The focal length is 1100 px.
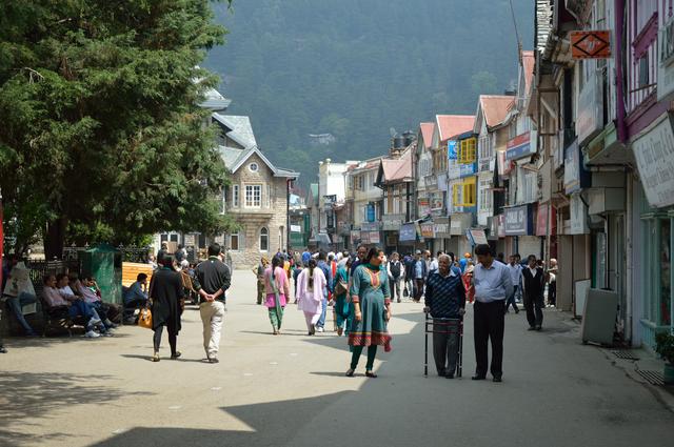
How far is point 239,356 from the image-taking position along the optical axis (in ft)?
57.1

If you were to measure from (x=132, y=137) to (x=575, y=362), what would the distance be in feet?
33.3

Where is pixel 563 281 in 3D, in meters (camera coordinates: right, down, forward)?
(6.67, 1.70, 32.31)

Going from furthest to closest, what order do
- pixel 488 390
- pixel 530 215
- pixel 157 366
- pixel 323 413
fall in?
pixel 530 215
pixel 157 366
pixel 488 390
pixel 323 413

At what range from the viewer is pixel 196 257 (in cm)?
6241

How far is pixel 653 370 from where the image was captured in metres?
15.9

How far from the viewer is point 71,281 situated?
21.8 metres

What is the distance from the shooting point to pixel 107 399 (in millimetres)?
11953

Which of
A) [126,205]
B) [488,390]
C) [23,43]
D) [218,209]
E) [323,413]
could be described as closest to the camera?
[323,413]

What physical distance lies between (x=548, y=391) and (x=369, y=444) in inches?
186

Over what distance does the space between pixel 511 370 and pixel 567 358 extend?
2595mm

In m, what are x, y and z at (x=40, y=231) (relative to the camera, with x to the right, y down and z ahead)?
(-9.56, 0.27, 35.47)

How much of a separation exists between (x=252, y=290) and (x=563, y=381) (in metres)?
34.0

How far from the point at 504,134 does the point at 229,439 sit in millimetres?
54855

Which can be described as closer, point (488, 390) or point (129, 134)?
point (488, 390)

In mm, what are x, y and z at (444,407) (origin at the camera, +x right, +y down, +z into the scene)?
(1129, 1928, 11500)

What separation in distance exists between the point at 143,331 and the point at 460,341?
9932 mm

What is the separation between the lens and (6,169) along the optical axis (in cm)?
1897

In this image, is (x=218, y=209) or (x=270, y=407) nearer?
(x=270, y=407)

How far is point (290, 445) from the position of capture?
355 inches

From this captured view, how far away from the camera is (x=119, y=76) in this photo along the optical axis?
1891cm

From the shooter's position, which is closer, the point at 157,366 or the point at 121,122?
the point at 157,366

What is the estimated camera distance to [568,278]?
32.2m
